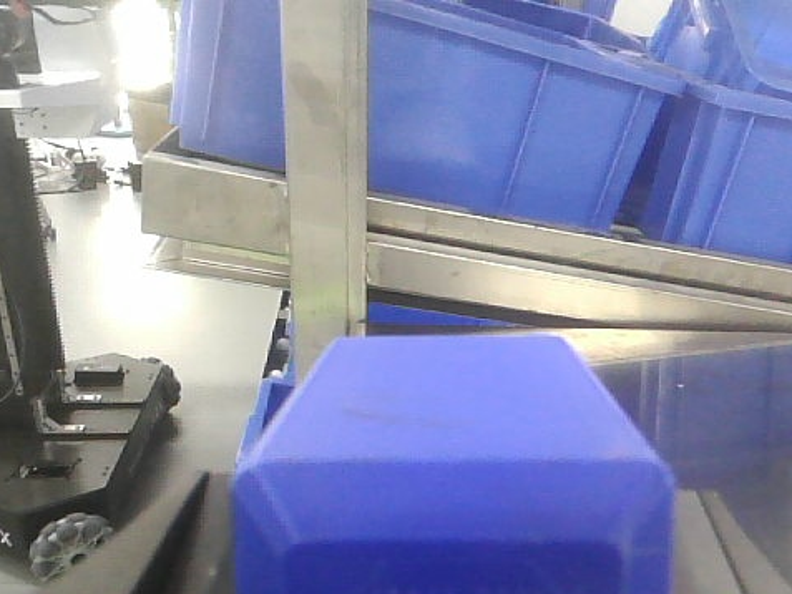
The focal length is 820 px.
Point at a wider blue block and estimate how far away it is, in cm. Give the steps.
Location: (449, 498)
Opposite edges: (236, 564), (671, 564)
Size in pixels = 671 - 236 = 435 px
Actual size ≈ 4.1 cm
Depth = focal length × actual size / size in pixels = 820 × 4.1 / 435 = 7.7 cm
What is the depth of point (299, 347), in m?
0.668
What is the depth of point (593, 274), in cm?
74.1
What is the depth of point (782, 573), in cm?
44.2
